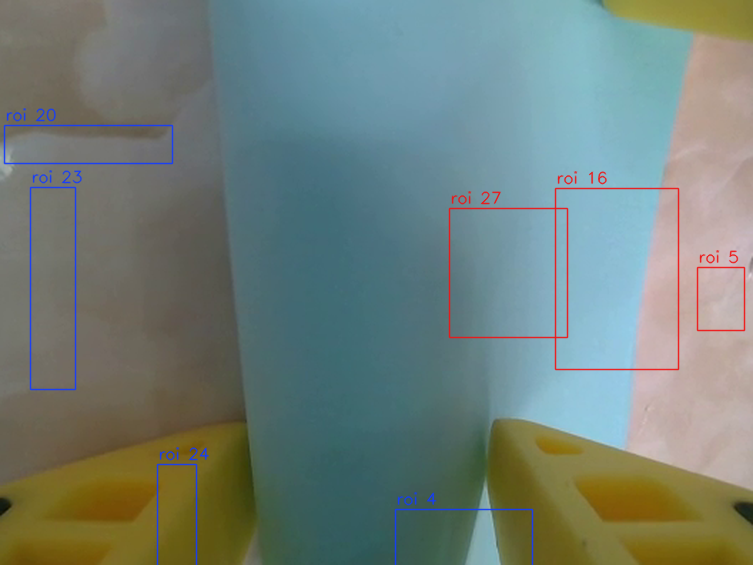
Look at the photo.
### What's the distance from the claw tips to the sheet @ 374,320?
2.2 centimeters

